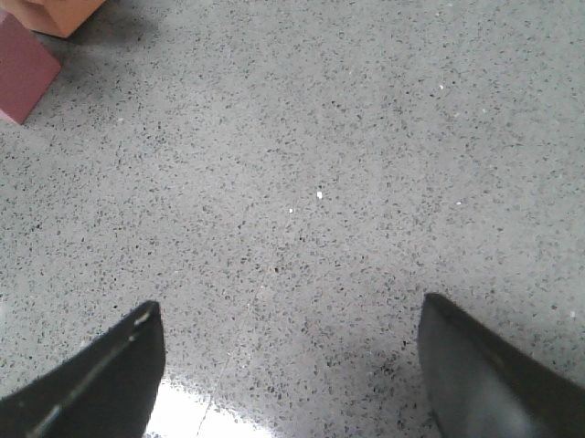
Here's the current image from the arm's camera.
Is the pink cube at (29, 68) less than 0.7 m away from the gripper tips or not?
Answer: yes
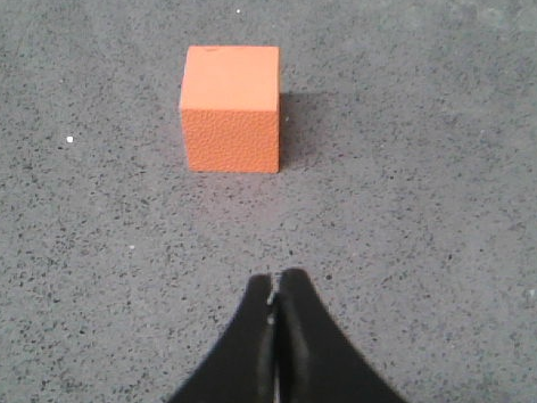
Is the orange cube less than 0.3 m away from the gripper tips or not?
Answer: yes
